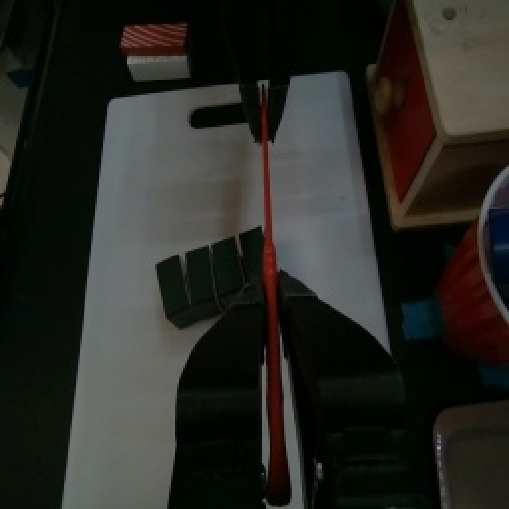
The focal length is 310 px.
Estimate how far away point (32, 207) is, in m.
0.352
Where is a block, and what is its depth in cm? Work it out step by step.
Position in the image: (229, 279)
Edges: (215, 274), (241, 270)
Size in the image = sqrt((241 - 215)^2 + (274 - 270)^2) = 26 px
Real size ≈ 2.2 cm
Distance from the camera = focal length * real size / size in the image = 310 * 2.2 / 26 = 26.2 cm
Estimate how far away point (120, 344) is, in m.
0.293
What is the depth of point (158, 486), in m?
0.254
